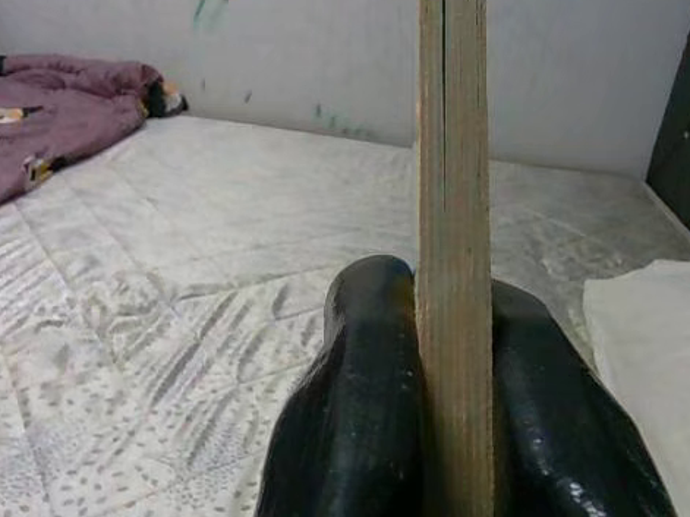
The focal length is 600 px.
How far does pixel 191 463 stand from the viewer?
56.2 cm

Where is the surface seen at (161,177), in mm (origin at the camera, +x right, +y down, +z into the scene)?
(-354, -158, 1192)

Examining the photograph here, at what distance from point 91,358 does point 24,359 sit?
68 millimetres

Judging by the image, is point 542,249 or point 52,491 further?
point 542,249

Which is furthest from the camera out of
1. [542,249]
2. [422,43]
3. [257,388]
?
[542,249]

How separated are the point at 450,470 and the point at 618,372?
0.680m

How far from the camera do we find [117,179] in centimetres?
116.7

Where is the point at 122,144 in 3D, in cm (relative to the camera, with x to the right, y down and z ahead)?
(-48.7, -25.2, 135.3)

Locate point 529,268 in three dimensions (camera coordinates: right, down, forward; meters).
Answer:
(0.306, 0.016, 0.968)

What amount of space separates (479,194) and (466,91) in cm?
1.4

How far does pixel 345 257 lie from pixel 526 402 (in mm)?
888

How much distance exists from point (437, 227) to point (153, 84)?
157.6 centimetres

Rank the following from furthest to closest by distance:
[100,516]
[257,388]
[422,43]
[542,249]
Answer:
[542,249] > [257,388] > [100,516] > [422,43]

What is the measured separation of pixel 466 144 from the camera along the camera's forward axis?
7.3 centimetres

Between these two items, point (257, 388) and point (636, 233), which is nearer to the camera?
point (257, 388)

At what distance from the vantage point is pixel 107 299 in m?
0.799

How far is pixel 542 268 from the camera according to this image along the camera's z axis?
97.1 cm

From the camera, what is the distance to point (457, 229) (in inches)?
2.73

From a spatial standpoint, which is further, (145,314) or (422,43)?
(145,314)

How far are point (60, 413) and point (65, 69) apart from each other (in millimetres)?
1205

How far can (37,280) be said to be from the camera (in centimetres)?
82.8

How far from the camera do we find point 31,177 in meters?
1.112

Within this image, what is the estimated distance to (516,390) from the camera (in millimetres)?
63
